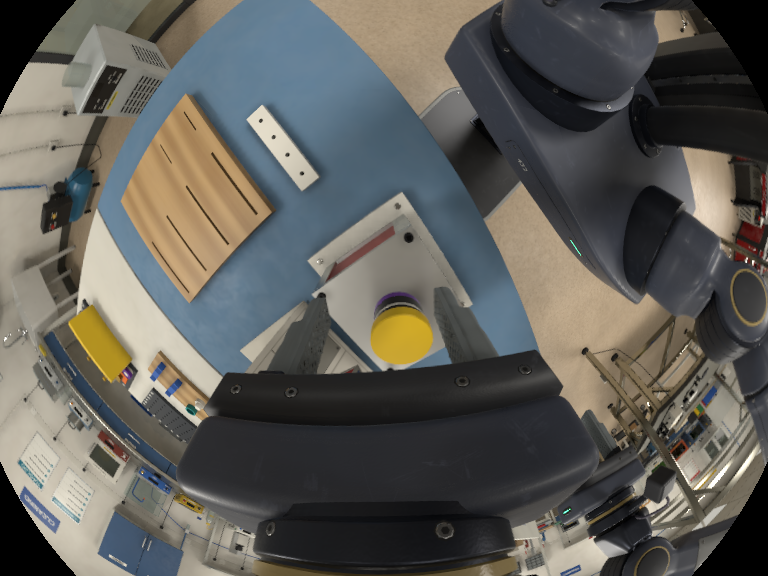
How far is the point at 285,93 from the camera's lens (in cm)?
25.8

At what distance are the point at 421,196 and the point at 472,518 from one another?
0.340 metres

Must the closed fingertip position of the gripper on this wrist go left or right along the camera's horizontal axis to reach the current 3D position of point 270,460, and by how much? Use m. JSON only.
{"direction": "left", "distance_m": 0.025}

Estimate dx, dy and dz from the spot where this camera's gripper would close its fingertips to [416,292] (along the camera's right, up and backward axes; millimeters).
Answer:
(37, 7, -109)

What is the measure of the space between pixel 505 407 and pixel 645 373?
3.933m

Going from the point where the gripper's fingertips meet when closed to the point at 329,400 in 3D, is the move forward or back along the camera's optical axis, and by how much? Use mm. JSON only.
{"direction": "back", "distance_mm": 98}

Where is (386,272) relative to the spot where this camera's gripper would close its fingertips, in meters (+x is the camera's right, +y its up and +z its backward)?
(0.005, 0.028, -0.099)

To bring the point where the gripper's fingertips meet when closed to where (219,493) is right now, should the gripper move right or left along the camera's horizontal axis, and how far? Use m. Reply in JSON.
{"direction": "left", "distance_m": 0.036}

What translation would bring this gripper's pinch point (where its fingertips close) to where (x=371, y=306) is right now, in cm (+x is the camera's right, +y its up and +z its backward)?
(-1.2, -0.9, -11.6)

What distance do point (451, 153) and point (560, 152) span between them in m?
0.736

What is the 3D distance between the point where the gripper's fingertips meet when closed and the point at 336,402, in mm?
102

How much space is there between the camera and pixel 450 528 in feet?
0.089

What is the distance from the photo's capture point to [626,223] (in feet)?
0.702

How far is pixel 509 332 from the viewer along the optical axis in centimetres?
42.2

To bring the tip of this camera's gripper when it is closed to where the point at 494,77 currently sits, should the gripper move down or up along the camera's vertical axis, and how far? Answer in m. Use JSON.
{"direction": "up", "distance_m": 0.206}

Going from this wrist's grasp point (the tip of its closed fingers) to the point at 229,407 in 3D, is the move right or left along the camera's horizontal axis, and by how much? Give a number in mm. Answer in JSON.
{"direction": "left", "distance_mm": 45}

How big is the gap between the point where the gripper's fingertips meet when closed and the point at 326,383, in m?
0.095

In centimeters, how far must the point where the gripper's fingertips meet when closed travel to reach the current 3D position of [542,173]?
21.6

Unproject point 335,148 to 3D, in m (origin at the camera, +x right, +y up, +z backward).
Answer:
(-0.064, 0.184, -0.296)

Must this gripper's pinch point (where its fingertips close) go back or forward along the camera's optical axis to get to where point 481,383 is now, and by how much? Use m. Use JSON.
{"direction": "back", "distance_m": 0.098}
